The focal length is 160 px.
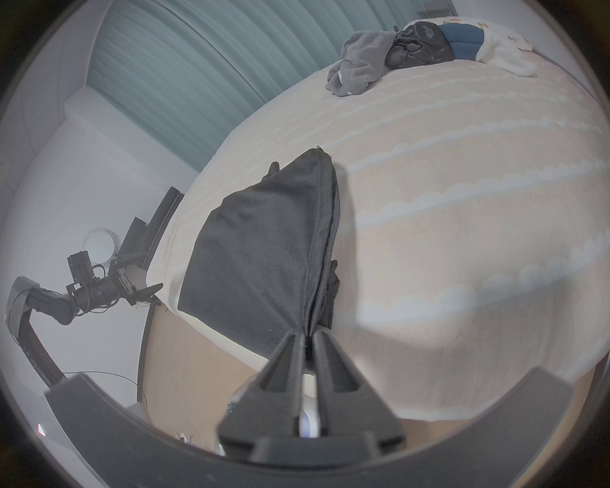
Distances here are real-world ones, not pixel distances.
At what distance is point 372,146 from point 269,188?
0.139m

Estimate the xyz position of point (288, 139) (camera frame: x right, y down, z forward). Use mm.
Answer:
(-34, -226, 318)

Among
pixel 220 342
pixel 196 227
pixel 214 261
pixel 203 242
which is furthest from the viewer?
pixel 196 227

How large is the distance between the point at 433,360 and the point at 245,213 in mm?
241

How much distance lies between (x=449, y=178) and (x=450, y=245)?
6.2cm

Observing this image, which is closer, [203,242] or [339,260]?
[339,260]

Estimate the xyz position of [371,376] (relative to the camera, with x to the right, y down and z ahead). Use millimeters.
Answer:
(42, 83, 83)

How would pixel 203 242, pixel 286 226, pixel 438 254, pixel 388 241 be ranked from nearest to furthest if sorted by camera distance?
pixel 438 254
pixel 388 241
pixel 286 226
pixel 203 242

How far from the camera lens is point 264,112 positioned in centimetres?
77.6

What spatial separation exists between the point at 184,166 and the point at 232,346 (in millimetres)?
2837

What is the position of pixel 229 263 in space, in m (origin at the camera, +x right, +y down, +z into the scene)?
(-0.093, 0.023, 0.191)

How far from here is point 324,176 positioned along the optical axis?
0.506ft

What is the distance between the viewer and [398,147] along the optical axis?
149mm

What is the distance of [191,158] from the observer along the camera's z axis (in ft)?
6.399

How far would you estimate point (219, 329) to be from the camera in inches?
6.31

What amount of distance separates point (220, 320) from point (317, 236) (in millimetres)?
142

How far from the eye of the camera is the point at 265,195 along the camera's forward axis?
203mm

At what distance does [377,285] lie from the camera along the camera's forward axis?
0.352 feet

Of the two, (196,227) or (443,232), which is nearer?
(443,232)

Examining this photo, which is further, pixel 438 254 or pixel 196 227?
pixel 196 227

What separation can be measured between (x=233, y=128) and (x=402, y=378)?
222.4 cm

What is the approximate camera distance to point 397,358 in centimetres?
7.9

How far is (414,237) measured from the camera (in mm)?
106
